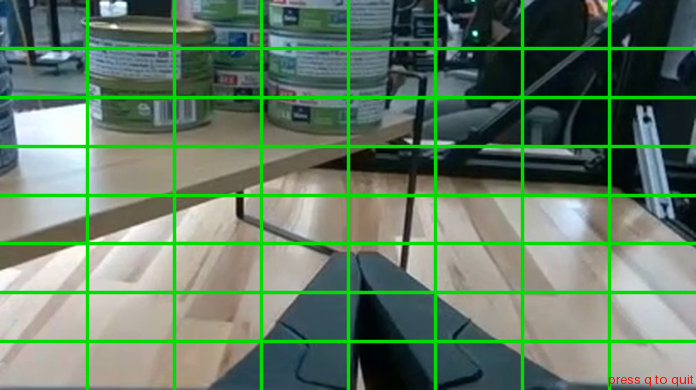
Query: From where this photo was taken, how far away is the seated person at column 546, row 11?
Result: 176.5cm
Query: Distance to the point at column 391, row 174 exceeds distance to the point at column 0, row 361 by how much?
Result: 41.6cm
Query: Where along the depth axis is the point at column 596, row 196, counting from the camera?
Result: 73.4cm
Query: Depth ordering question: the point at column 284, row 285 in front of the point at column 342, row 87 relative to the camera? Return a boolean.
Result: False
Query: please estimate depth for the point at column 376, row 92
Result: 37.0cm
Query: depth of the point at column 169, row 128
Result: 34.2cm
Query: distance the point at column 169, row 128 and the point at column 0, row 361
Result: 18.9cm
